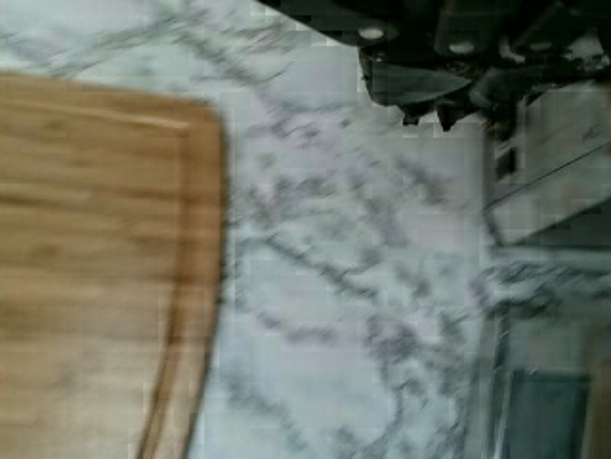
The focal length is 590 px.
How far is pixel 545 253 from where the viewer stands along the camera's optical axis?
1.414 ft

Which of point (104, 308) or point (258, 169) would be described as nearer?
point (104, 308)

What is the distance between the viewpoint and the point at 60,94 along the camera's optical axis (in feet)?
1.292

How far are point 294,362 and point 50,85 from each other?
0.800 ft

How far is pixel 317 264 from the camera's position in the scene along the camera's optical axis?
410 millimetres

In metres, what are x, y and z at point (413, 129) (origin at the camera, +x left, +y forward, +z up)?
(-0.081, 0.438, 0.075)

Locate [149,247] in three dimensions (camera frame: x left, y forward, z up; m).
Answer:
(0.100, 0.382, -0.012)

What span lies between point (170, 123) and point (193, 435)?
20.3 cm

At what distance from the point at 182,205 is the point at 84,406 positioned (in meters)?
0.135

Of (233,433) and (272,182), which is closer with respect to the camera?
(233,433)

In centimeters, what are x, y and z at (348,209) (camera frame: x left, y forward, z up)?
(-3.1, 42.1, 1.4)

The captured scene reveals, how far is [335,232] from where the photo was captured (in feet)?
1.365

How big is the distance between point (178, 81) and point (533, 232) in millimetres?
264

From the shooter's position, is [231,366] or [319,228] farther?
[319,228]

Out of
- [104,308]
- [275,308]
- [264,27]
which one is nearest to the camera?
[104,308]

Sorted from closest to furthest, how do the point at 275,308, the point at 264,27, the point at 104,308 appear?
1. the point at 104,308
2. the point at 275,308
3. the point at 264,27

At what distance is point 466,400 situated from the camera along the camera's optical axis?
40.4 centimetres

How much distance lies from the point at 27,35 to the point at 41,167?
106 mm

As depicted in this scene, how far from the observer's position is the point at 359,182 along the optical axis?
16.75 inches

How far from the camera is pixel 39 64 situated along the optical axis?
416 millimetres

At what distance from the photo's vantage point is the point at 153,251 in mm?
382

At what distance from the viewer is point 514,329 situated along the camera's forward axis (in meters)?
0.347

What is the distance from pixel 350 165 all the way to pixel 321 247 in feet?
0.212
